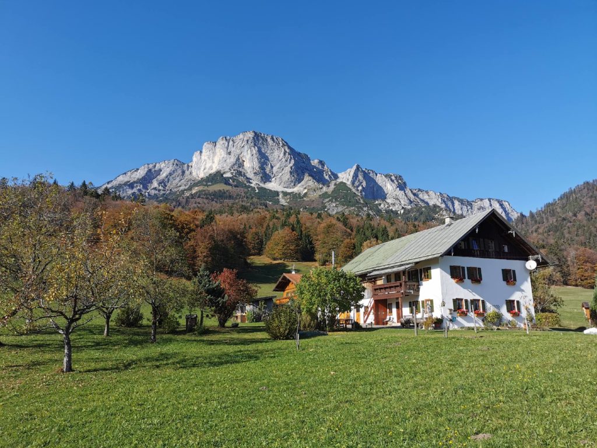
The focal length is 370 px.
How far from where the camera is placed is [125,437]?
29.8 feet

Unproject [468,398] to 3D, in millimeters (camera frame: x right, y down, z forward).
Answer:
(4680, 4809, 10219)

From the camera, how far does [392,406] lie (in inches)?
398

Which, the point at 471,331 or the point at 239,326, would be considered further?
the point at 239,326

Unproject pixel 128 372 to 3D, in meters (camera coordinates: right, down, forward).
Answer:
(-7.41, 6.47, 16.17)

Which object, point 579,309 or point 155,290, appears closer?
point 155,290

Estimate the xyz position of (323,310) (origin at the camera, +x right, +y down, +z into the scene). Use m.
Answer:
(2.16, 7.54, 32.31)

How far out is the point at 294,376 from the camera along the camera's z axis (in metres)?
14.4

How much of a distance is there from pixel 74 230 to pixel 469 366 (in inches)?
860

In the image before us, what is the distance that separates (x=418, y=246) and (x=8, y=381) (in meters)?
36.0

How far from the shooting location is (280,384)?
43.9ft

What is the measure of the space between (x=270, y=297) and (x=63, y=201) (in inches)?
1330

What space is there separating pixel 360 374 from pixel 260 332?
2158 centimetres

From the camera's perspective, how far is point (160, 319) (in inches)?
1268

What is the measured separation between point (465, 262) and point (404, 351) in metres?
21.9

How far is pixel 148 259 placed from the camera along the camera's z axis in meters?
30.3

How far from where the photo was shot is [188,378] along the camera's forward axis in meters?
14.9

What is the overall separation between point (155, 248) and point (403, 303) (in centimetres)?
2588

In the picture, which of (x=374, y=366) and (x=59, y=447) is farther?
(x=374, y=366)

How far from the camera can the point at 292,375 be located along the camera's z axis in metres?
14.5

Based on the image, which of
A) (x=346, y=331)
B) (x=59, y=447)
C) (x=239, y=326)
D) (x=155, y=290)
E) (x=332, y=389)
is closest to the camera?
(x=59, y=447)

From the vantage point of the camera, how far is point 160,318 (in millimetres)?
30906

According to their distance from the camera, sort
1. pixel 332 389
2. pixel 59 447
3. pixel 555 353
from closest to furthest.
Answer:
pixel 59 447
pixel 332 389
pixel 555 353
